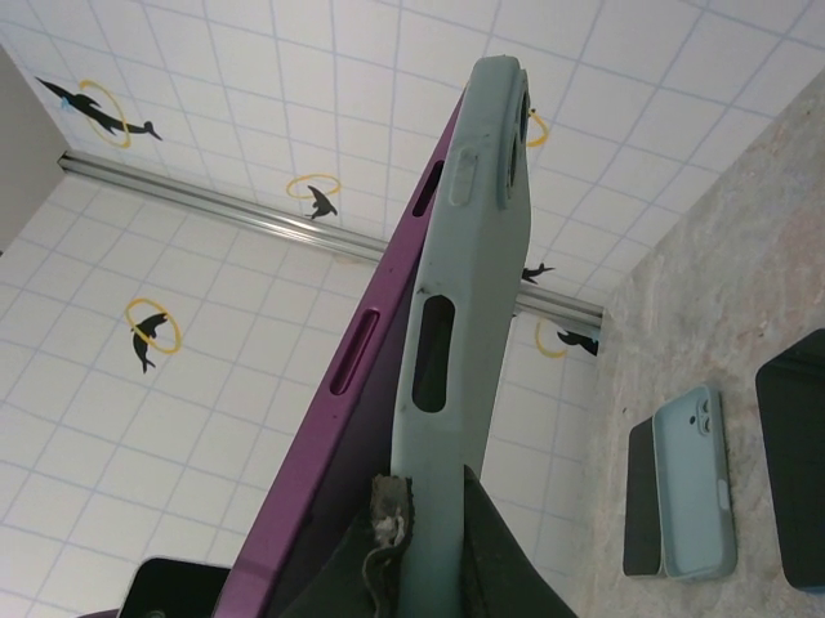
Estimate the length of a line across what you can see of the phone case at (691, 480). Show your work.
Real size ≈ 15.3 cm
Endpoints: (683, 396), (701, 578)
Apparent size = √((701 - 683)² + (578 - 396)²) = 183 px
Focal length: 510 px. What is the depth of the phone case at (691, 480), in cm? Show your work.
Distance from the camera = focal length · real size / apparent size = 510 · 15.3 / 183 = 42.6 cm
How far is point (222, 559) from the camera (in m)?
0.648
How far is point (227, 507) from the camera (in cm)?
67.5
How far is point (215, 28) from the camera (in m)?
0.573
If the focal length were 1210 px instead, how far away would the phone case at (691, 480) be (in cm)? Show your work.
Distance from the camera = focal length · real size / apparent size = 1210 · 15.3 / 183 = 101.2 cm
